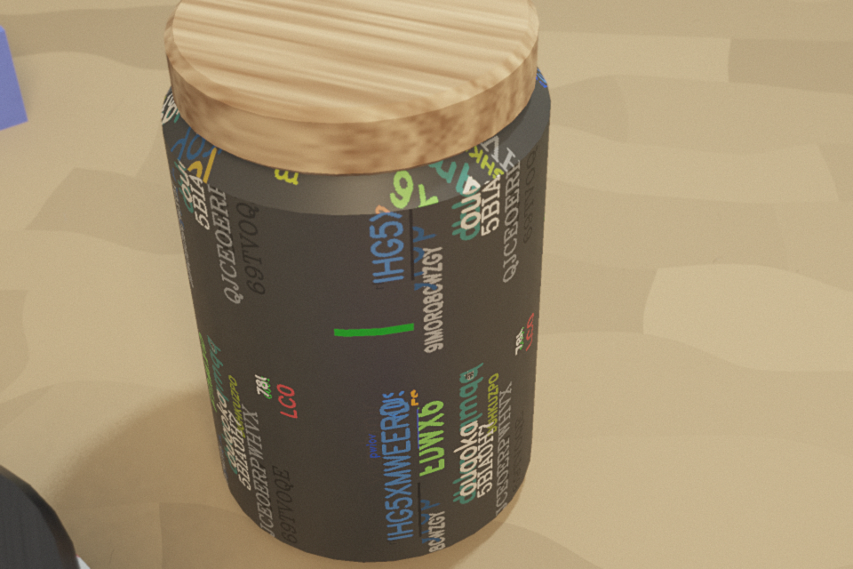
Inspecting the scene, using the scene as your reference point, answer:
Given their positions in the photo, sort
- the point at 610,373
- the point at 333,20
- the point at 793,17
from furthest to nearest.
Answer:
the point at 793,17 > the point at 610,373 > the point at 333,20

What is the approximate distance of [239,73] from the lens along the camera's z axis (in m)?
0.235

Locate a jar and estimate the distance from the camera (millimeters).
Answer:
[363,258], 241 millimeters

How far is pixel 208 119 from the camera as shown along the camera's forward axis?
237 mm

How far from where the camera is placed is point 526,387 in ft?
0.971

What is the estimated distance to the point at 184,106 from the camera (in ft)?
0.799

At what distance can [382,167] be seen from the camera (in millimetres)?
232

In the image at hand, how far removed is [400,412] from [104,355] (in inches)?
5.15

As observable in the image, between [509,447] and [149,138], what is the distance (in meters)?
0.214

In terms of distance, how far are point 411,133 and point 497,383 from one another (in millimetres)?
73

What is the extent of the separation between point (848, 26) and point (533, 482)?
0.277m

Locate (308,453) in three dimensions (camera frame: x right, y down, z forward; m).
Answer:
(-0.026, 0.037, 0.279)

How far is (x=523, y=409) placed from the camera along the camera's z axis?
0.300 meters

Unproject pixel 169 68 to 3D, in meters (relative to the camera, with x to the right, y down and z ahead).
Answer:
(-0.050, -0.042, 0.246)

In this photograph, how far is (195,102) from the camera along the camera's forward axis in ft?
0.780

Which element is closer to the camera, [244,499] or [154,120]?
[244,499]

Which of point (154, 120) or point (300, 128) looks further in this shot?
point (154, 120)

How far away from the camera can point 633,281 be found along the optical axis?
0.387 metres
